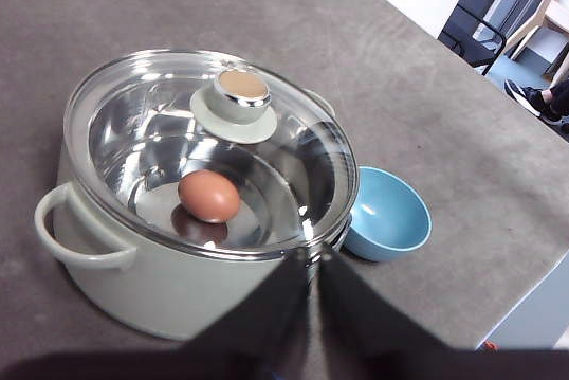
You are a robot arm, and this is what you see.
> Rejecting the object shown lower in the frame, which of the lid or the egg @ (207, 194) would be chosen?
the lid
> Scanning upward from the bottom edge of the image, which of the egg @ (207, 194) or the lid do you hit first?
the egg
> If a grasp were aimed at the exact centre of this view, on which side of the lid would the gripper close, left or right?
right
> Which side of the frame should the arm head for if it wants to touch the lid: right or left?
left
